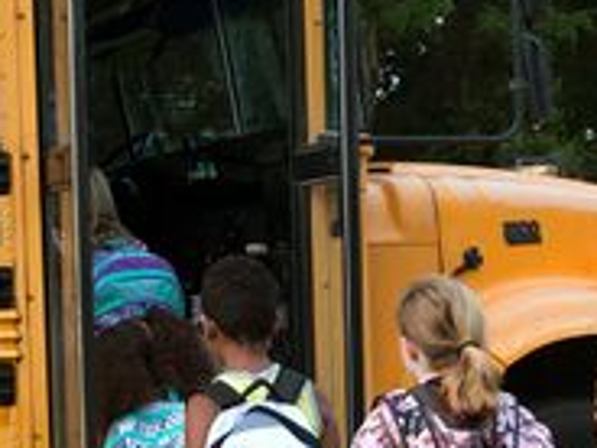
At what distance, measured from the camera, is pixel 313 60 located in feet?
15.2

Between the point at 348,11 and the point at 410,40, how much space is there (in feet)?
31.4

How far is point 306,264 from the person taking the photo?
4660 millimetres

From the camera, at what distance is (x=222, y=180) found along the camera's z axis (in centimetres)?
543

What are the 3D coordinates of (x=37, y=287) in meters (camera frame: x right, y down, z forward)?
(-0.68, 0.16, 4.19)

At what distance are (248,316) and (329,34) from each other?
122 cm

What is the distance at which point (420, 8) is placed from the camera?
12950mm

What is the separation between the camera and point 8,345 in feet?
13.6

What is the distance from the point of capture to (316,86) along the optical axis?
4.64m

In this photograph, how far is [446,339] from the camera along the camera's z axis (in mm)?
3297

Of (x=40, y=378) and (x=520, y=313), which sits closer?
(x=40, y=378)

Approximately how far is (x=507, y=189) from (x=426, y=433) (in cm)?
234

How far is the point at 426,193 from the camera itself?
17.2 ft

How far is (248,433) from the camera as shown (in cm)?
353

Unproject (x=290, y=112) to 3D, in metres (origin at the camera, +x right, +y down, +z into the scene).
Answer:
(-0.03, -0.32, 4.73)

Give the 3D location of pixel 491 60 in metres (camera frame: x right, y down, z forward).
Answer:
(1.75, -1.49, 15.12)

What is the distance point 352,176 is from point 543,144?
14.8 meters

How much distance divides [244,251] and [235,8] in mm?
794

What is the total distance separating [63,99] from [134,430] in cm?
88

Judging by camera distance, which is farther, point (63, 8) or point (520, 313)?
point (520, 313)
